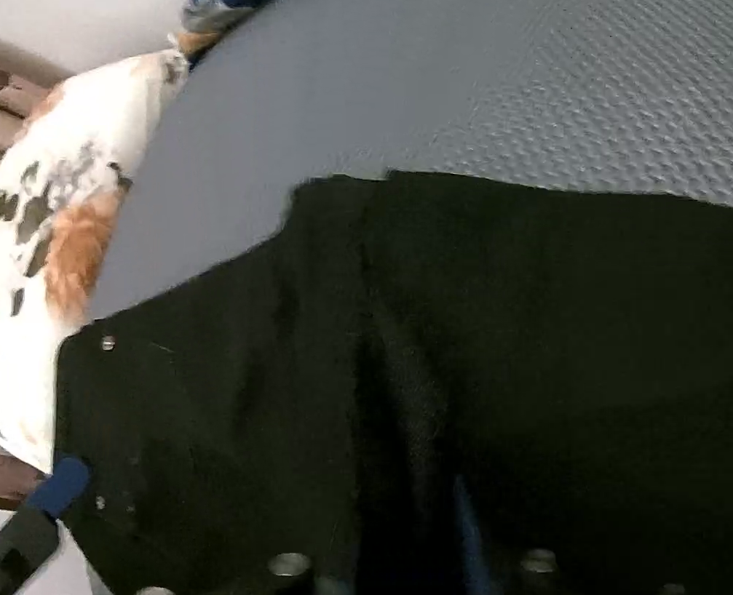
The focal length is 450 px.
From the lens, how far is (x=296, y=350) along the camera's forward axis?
6.79 inches

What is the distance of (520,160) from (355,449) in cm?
11.7

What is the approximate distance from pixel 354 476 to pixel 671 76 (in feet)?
0.594

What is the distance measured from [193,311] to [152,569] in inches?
5.84

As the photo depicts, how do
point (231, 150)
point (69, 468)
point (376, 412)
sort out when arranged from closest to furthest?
point (376, 412) → point (69, 468) → point (231, 150)

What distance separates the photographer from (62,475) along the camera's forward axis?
0.534ft

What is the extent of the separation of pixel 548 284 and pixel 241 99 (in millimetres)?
334

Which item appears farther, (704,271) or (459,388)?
(459,388)

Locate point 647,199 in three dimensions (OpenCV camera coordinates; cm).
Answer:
(8.4, -3.3, 11.5)

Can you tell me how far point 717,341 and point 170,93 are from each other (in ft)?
2.175

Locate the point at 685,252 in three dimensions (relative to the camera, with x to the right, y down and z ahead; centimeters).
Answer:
(8.5, -1.5, 9.9)

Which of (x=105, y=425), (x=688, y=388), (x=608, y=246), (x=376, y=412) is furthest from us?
(x=105, y=425)

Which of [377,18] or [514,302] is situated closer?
[514,302]

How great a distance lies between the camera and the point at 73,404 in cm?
28.9

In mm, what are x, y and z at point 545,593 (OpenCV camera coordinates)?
(31, 51, 61)

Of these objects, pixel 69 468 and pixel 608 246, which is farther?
pixel 69 468

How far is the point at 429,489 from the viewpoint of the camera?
0.387 ft

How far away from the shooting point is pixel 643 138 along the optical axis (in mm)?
124

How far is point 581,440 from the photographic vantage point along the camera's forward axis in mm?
99

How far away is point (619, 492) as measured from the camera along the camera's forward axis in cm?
8.9

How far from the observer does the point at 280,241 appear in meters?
0.197

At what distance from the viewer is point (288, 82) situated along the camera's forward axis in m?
0.304

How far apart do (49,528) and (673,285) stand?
26.6 centimetres
